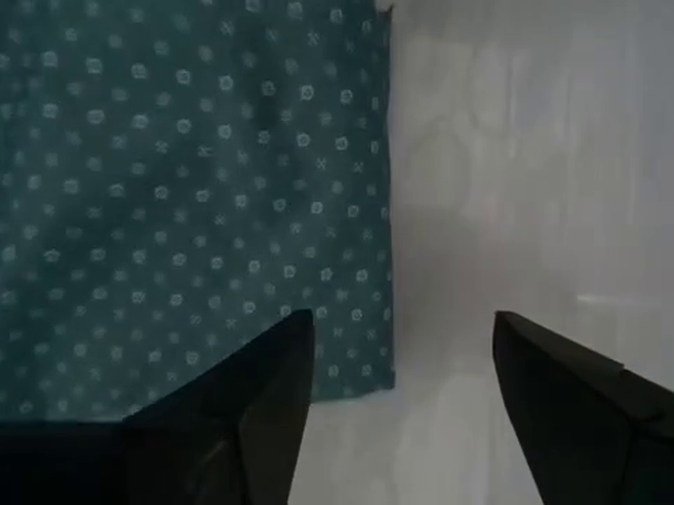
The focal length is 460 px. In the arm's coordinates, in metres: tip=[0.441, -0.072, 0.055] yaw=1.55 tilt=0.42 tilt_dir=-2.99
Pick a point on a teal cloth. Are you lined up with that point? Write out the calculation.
Teal cloth: pixel (155, 140)
Where the gripper would land: (413, 319)
Error right in the image ≈ -0.085 m
Error up in the image ≈ 0.060 m
Image right, in the arm's axes = (cos(yaw), sin(yaw)) = (cos(1.55), sin(1.55)) = (0.021, 1.000)
Image up, in the arm's axes = (-sin(yaw), cos(yaw)) = (-1.000, 0.021)
Move = error right × image right + error up × image up = -0.085 × (0.021, 1.000) + 0.060 × (-1.000, 0.021) = (-0.062, -0.084) m
New position = tip + move = (0.441, -0.072) + (-0.062, -0.084) = (0.379, -0.156) m
Length of the move = √((-0.062)² + (-0.084)²) = 0.104 m
Lined up (within 0.02 m)? 0.104 ≥ 0.02, so no
